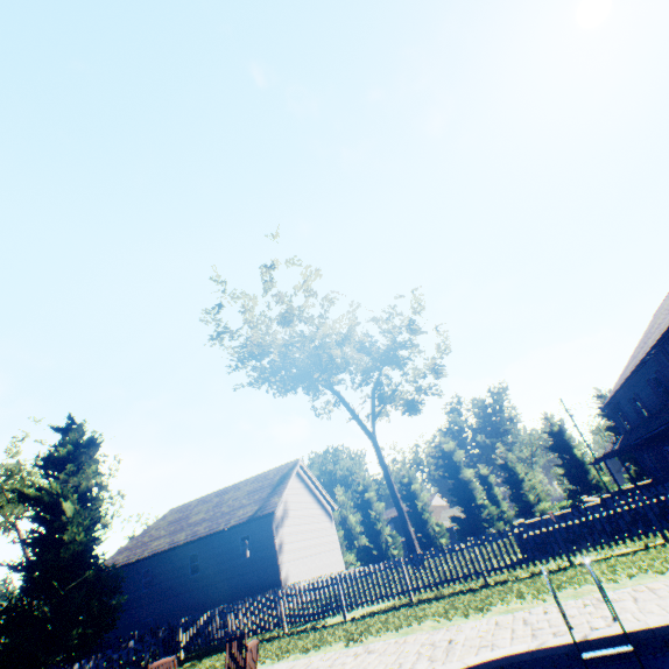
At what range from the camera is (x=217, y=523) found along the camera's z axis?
95.7 feet

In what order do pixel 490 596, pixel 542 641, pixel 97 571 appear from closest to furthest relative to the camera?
pixel 542 641 < pixel 490 596 < pixel 97 571

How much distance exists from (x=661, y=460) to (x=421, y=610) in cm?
2412

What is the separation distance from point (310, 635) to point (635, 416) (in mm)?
26331

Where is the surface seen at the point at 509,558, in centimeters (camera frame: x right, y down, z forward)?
(576, 743, 1190)

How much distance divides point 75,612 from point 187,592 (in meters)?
13.7

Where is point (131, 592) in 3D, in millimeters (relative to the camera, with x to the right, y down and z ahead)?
(-16647, 21317, 29702)

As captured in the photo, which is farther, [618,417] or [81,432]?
[618,417]

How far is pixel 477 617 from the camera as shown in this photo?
8469 millimetres

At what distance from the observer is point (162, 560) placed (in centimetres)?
2957

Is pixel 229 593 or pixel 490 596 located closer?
pixel 490 596

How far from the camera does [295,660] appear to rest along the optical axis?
9.20 metres

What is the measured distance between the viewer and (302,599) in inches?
557

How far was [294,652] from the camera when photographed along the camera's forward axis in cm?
1031

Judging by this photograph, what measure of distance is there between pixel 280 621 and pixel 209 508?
21054 mm

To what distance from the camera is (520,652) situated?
5526 mm

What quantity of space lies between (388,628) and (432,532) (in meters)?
31.9

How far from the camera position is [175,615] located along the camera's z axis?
27.2m

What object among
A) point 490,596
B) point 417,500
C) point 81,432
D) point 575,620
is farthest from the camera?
point 417,500

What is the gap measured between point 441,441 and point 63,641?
3634cm

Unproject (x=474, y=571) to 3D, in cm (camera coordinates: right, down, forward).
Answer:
(472, 803, 1217)

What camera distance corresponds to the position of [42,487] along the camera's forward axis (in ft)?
58.8
